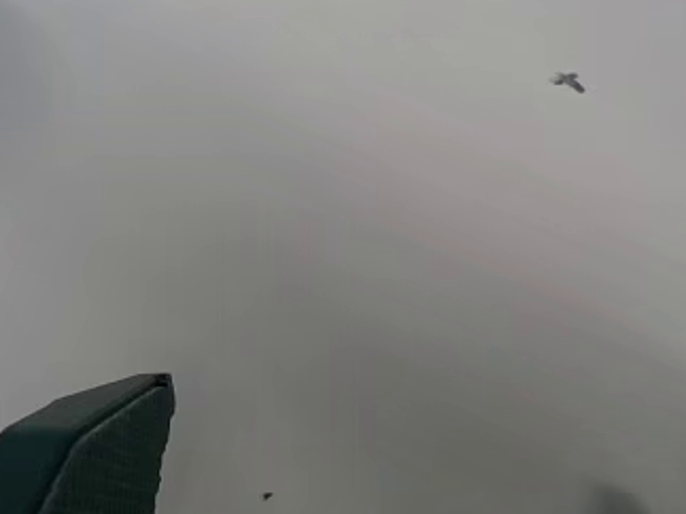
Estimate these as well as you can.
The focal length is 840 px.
Question: I'm checking: the point at x=330, y=436 further than 18 cm from the camera? Return a boolean.
Answer: False

Question: is the camera less than 30 cm away from the point at x=582, y=504
Return a boolean.
Answer: True

Question: Tell me the distance between the camera and the point at x=64, y=430.
Answer: 7.5 cm.

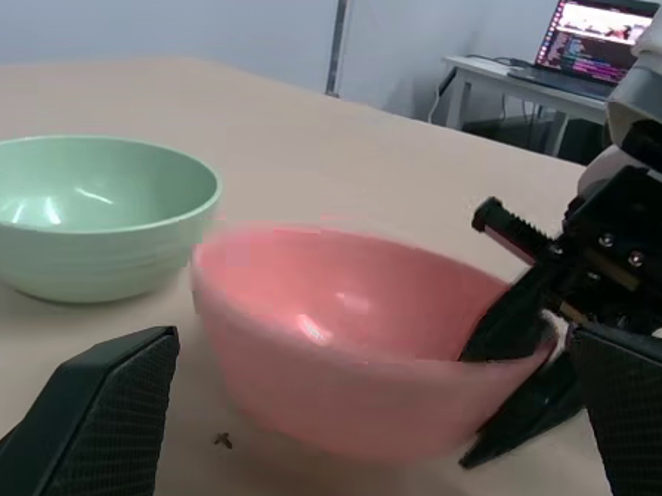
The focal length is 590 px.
Question: I'm checking: the point at x=537, y=285 further than 35 cm from the camera? Return a boolean.
Answer: False

Question: is the camera less than 10 cm away from the point at x=491, y=329
Return a boolean.
Answer: False

Question: Tell me the distance between the camera and the point at x=624, y=214.
Answer: 17.1 cm.

